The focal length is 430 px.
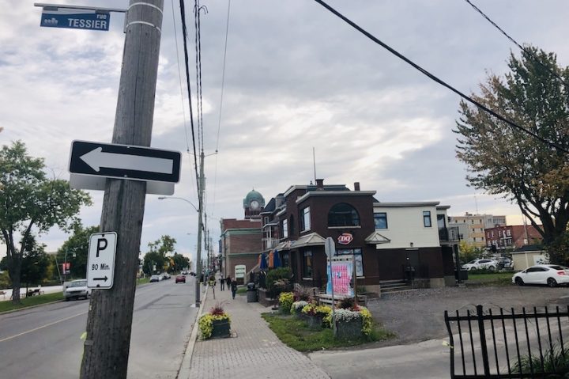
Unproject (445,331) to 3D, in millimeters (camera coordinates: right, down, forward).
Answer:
(4806, 4228, 12797)

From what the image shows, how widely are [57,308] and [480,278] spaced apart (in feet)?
110

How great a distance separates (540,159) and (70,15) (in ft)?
104

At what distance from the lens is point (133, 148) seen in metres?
3.59

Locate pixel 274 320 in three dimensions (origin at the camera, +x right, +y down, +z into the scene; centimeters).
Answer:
(-39, 517, 1698)

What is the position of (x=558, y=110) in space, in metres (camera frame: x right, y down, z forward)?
(17.90, -5.16, 27.98)

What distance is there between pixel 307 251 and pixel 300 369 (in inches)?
784

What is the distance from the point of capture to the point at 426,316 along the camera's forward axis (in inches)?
630

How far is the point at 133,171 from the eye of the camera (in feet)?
11.7

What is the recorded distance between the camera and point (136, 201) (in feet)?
11.6

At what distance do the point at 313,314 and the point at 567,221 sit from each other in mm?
25467

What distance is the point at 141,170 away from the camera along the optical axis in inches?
141

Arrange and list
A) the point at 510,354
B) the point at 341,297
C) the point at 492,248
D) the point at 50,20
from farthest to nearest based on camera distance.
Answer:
1. the point at 492,248
2. the point at 341,297
3. the point at 510,354
4. the point at 50,20

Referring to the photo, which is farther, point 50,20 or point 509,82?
point 509,82

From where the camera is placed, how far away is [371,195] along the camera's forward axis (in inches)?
1123

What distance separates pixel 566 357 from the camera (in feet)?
20.8

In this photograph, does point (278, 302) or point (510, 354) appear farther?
point (278, 302)

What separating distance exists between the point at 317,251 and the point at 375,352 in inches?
658

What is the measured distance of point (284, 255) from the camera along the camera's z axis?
35.0 meters

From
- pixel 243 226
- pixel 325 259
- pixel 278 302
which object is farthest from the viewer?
pixel 243 226

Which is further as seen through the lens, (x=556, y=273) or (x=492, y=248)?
(x=492, y=248)

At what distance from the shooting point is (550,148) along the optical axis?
28562mm

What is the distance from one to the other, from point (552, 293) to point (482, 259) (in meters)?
36.2
